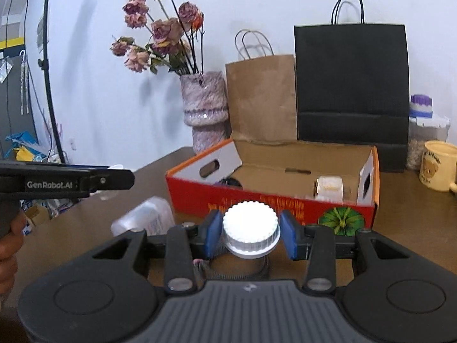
Prompt: Which way, left or right, should the purple lid be dragged across the image to reach the white cap at (251, 224)?
Response: Left.

Prompt: Would a 0.01 m gap between the fingers be wide enough for the white cap at (251, 224)? Write 1 for yes and 0 for no.
Response: 0

Prompt: Which side of the image should the yellow mug move toward to become horizontally centred?
Response: Left.

Prompt: To bring the box at (276, 175) to the yellow mug, should the robot move it toward the left or the right side of the image?
Response: Right.

Prompt: The purple lid is staying where it is; to get the white cap at (251, 224) there, must it go farther from the camera or closer to it?
Response: Farther.

Prompt: Does the box at (276, 175) need to move down or up in the image so that it reaches the purple lid?
Response: Up.

Prompt: Direction in the image for moving the white cap at (251, 224) to the yellow mug? Answer up or down.
Response: Up.

Prompt: would the yellow mug travel farther from the camera or closer to it on its way to the box at (276, 175)?
Response: Farther.

